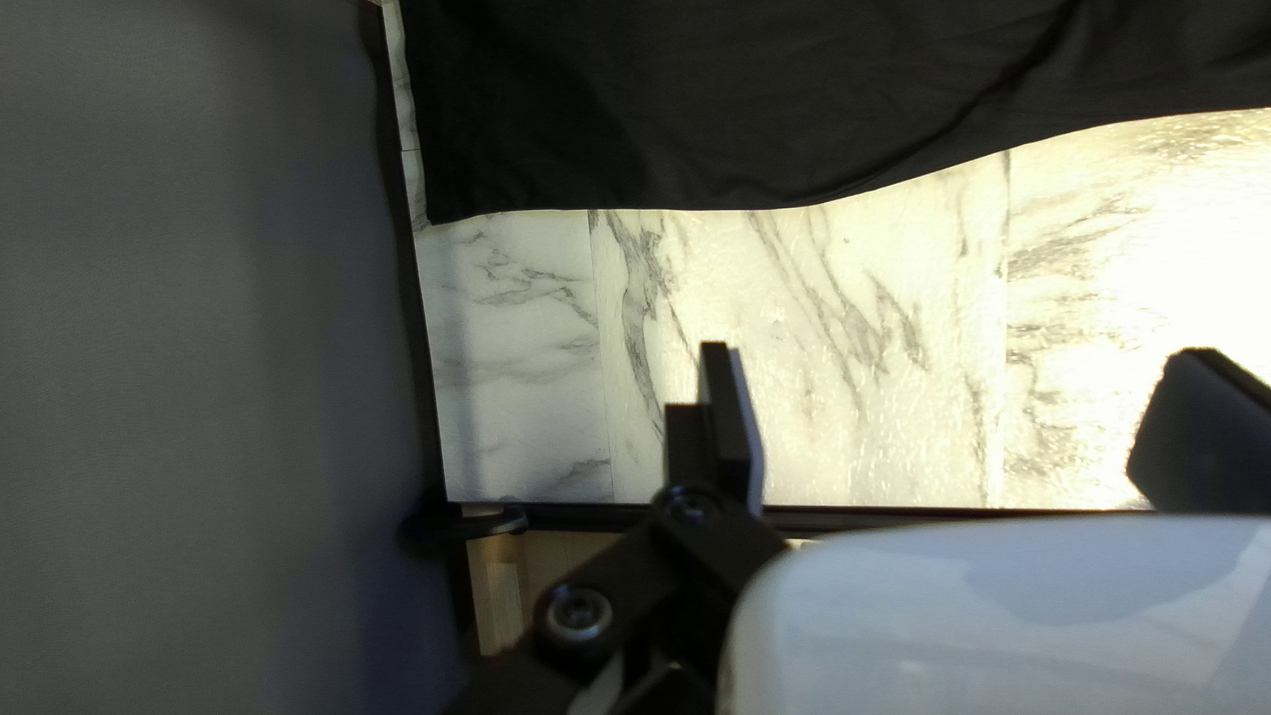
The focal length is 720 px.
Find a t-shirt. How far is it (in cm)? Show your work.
Pixel: (635, 120)
Endpoints: (417, 111), (1207, 111)
Size in the image = 1207 - 417 = 790 px
True size ≈ 56.1 cm
Depth = focal length · true size / size in the image = 720 · 56.1 / 790 = 51.1 cm
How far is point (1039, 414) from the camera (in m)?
0.523
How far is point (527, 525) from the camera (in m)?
0.621
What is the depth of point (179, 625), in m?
0.423
